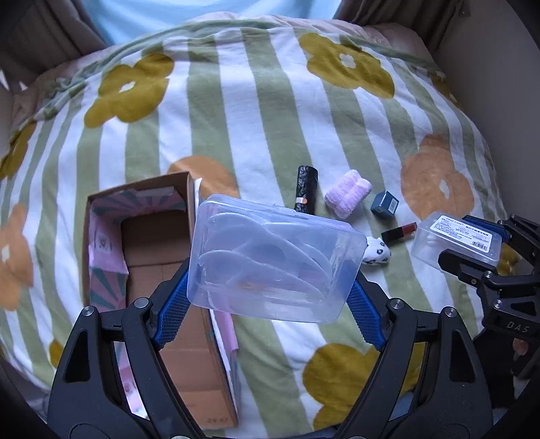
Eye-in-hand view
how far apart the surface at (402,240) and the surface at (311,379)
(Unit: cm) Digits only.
28.2
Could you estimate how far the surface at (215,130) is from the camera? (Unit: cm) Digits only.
34.5
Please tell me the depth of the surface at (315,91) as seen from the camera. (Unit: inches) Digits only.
14.2
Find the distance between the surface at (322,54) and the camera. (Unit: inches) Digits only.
15.4
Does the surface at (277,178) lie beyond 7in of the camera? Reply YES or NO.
YES
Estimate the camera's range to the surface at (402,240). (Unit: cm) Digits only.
32.0
